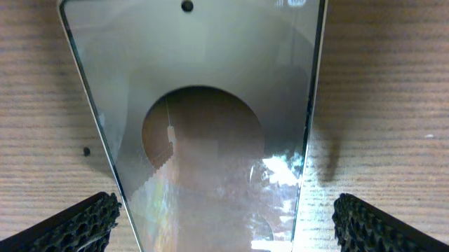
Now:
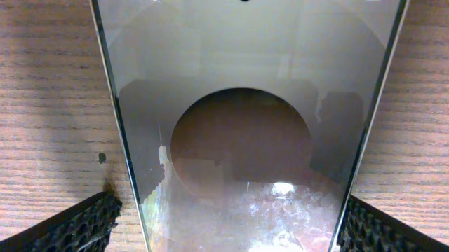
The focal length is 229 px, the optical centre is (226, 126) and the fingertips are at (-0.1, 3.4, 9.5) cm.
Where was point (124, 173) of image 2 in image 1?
[108, 166]
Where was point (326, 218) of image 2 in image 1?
[286, 198]
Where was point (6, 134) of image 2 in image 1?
[3, 134]
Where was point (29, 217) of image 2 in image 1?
[29, 206]
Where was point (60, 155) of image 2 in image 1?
[51, 150]
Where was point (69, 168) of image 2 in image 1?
[60, 162]
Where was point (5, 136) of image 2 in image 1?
[3, 136]
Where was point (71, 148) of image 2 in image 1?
[59, 144]
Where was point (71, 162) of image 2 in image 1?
[61, 156]
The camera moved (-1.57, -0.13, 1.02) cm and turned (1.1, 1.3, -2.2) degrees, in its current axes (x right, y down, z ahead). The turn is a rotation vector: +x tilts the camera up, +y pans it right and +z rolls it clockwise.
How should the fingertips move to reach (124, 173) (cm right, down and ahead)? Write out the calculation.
Same point in image 1: (108, 166)
Lens distortion: small
Corrected for the turn = (108, 166) rotated by (-1.1, -1.3, 2.2) degrees = (99, 166)
Disparity in x = 99 - 124 = -25 px
Pixels from centre = 99 - 226 = -127 px
Depth = (focal length * move right - pixels from centre * move ahead) / disparity = (229 * (-1.57) - (-127) * 1.02) / (-25) = (-359.53 - (-129.54)) / (-25) = -229.99 / (-25) = 9.2 cm
Right of the camera = (x - centre x) * depth / focal length = (124 - 226) * 9.2 / 229 = -4.1 cm
Down from the camera = (y - centre y) * depth / focal length = (173 - 126) * 9.2 / 229 = 1.9 cm
From the fingertips = (right, down, depth) - fingertips = (-4.1, 1.9, 9.2) - (-0.1, 3.4, 9.5) = (-4.0, -1.5, -0.3) cm
If I closed now, would that point be between the fingertips? maybe
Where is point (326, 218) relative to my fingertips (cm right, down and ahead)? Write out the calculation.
Same point in image 1: (286, 198)
Lens distortion: small
Corrected for the turn = (286, 198) rotated by (-1.1, -1.3, 2.2) degrees = (278, 205)
Disparity in x = 278 - 326 = -48 px
Pixels from centre = 278 - 226 = 52 px
Depth = (focal length * move right - pixels from centre * move ahead) / disparity = (229 * (-1.57) - 52 * 1.02) / (-48) = (-359.53 - 53.04) / (-48) = -412.57 / (-48) = 8.6 cm
Right of the camera = (x - centre x) * depth / focal length = (326 - 226) * 8.6 / 229 = 3.8 cm
Down from the camera = (y - centre y) * depth / focal length = (218 - 126) * 8.6 / 229 = 3.5 cm
From the fingertips = (right, down, depth) - fingertips = (3.8, 3.5, 8.6) - (-0.1, 3.4, 9.5) = (3.9, 0.1, -0.9) cm
If I closed now, would that point be between the fingertips? maybe
